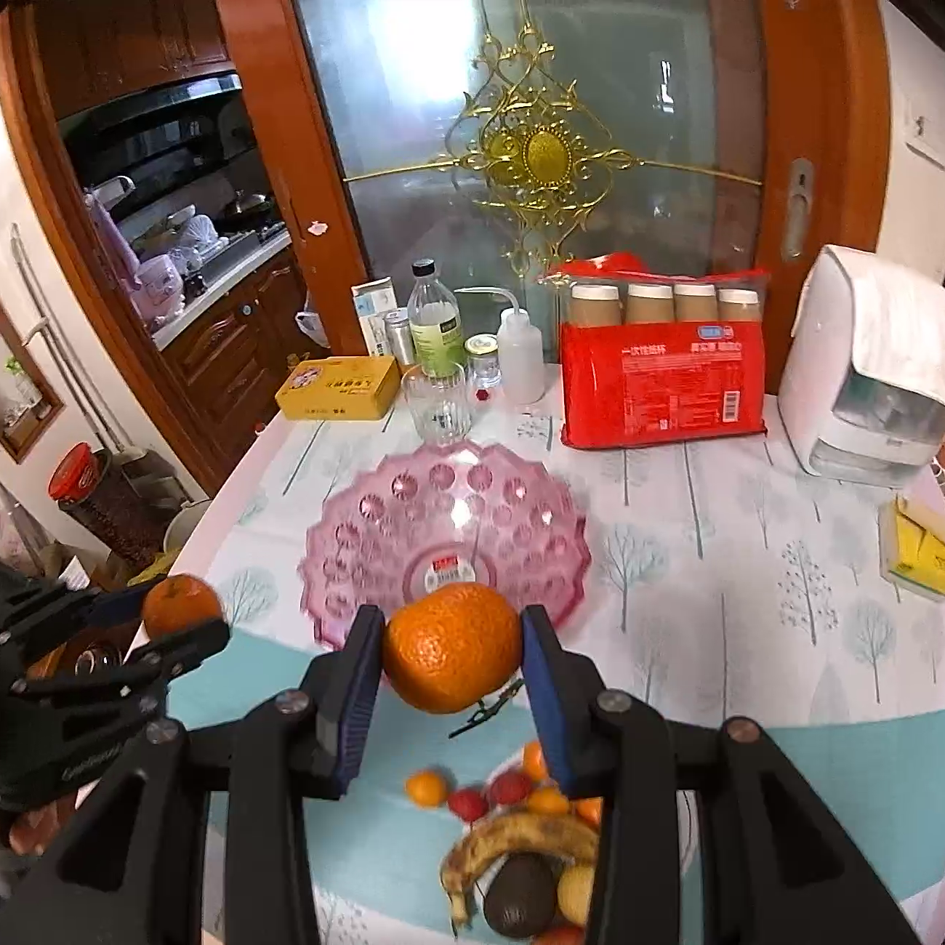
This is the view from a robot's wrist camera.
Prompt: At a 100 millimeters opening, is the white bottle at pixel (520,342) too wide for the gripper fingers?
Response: no

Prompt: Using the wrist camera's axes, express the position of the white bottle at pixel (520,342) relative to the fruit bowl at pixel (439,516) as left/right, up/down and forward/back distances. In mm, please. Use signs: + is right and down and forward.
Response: (104, -225, 53)

